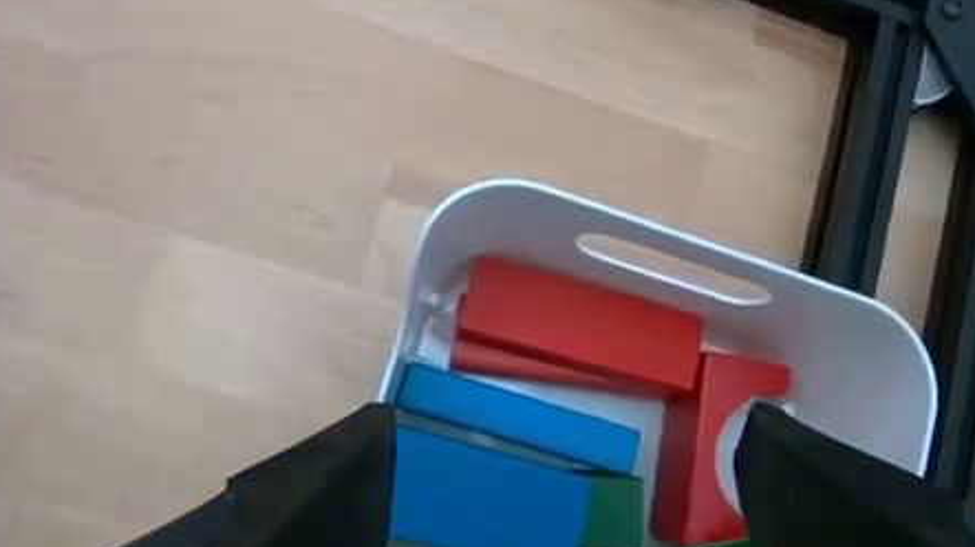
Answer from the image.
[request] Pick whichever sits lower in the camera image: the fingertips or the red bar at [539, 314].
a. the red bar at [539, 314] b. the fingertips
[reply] b
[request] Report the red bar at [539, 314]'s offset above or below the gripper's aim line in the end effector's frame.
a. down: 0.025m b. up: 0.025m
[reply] a
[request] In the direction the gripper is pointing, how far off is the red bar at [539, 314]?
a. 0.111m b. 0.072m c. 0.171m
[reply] a
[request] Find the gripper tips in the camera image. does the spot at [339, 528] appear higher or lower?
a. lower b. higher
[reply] a
